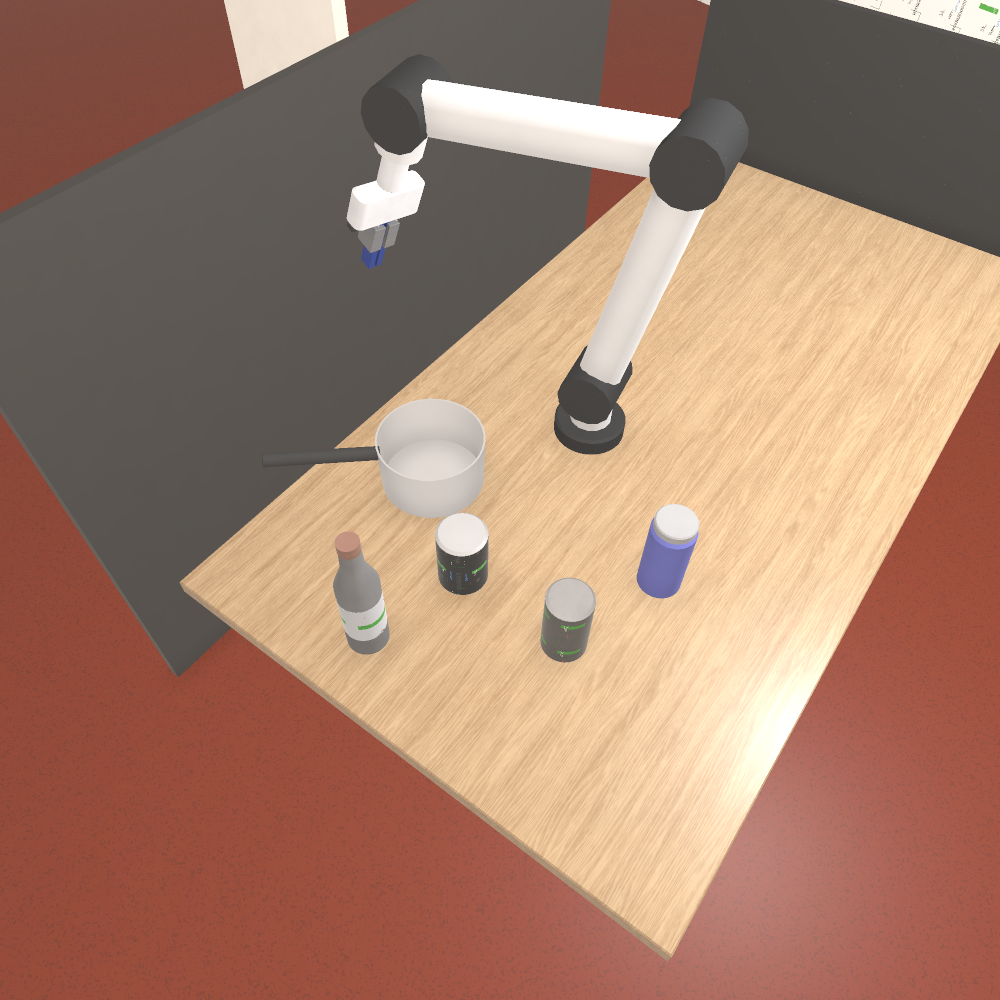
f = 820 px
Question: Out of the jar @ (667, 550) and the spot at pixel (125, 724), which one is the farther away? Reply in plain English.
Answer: The spot at pixel (125, 724) is further away.

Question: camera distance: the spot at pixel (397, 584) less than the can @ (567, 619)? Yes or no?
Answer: no

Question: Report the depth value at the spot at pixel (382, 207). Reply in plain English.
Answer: 122 centimetres, roughly.

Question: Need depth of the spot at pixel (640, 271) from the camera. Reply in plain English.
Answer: Around 109 centimetres.

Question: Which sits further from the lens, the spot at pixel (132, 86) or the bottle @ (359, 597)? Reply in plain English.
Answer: It would be the spot at pixel (132, 86).

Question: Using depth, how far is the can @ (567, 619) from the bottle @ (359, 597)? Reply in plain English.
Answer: About 26 centimetres.

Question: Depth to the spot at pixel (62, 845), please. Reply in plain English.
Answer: I'd estimate 158 centimetres.

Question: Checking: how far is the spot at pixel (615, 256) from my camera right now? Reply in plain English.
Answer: I'd say 171 centimetres.

